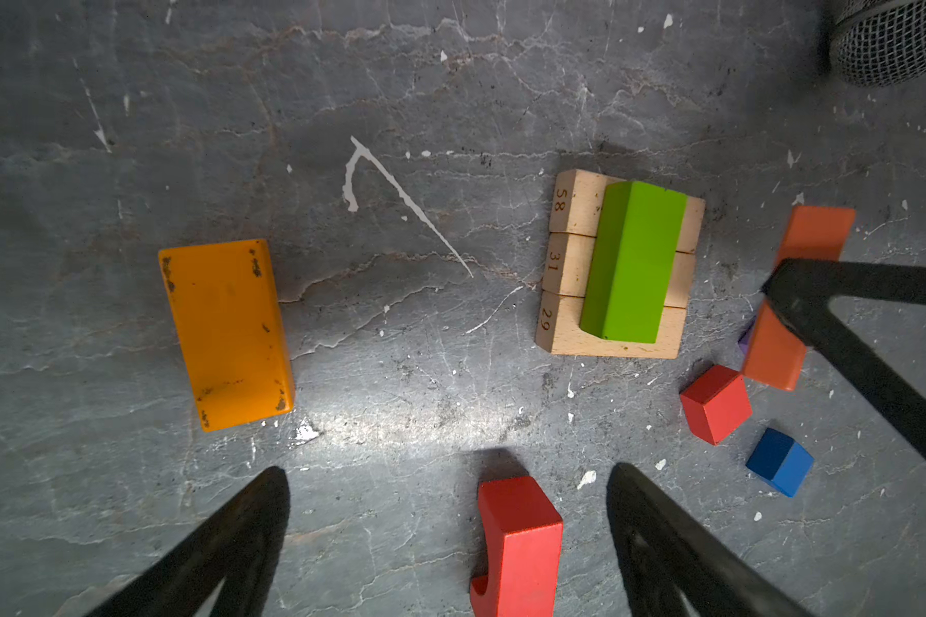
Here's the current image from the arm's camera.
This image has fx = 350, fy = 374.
[request] Given the orange block at 218,277, is the orange-red block at 520,517 left or right of it in the image?
[reply] Right.
[request] Left or right: which way does the orange block at 218,277 travel to reach the green block at 640,221 in this shot?
[reply] Right.
[request] Toward the orange-red block at 520,517 in the image: is the orange block at 218,277 moved up or down?
[reply] Down.
[request] Looking at this image, if the gripper moves 0.02 m forward, will the fingertips stop short of the orange block at 218,277?
[reply] Yes.
